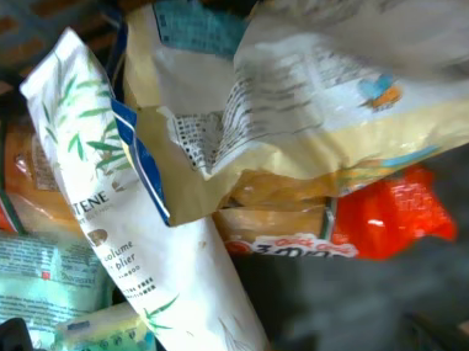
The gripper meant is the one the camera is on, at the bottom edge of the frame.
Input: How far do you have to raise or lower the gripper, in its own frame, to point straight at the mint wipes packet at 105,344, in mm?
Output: down by 96 mm
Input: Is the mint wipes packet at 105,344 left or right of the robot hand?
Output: left
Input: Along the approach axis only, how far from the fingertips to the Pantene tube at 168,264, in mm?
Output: around 94 mm
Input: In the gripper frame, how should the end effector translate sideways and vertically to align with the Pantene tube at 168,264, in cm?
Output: left by 2.4 cm; down by 4.5 cm
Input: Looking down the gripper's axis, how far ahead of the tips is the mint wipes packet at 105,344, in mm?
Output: around 90 mm
